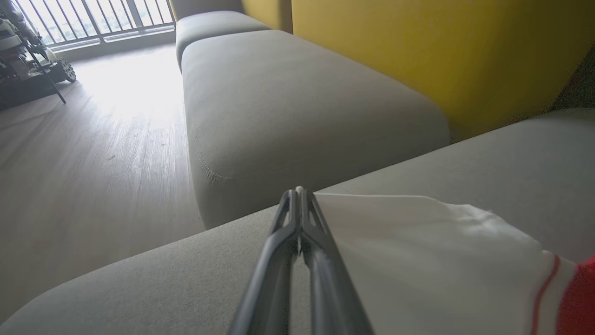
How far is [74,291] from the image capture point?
21.6 cm

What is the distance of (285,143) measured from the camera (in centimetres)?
40.0

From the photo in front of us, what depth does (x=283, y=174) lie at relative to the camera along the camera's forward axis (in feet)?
1.283

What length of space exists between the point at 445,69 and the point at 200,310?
64.3 centimetres

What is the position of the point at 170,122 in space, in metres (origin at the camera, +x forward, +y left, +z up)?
(1.251, 0.711, 0.308)

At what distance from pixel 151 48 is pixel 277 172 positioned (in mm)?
3259

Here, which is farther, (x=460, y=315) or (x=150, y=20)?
(x=150, y=20)

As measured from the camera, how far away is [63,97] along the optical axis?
1654 millimetres

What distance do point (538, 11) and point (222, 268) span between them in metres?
0.651

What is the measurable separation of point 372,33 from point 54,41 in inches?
146.98

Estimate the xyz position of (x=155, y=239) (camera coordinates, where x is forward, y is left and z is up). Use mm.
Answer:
(696, 444, -195)

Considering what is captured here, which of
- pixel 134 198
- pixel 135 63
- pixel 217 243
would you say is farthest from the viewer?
pixel 135 63

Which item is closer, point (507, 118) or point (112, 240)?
point (507, 118)

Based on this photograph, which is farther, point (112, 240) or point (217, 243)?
point (112, 240)

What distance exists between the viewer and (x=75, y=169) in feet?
3.218

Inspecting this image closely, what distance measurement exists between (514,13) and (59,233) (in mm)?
1338

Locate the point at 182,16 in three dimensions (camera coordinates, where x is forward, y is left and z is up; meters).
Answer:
(2.016, 1.054, 1.477)

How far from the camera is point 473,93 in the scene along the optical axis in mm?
482

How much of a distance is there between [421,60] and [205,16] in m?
1.819

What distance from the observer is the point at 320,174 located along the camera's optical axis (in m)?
0.405

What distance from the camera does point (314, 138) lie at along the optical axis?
41.1 cm

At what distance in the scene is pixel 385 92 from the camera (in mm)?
518

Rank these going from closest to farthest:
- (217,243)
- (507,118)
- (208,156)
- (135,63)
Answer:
(217,243), (208,156), (507,118), (135,63)
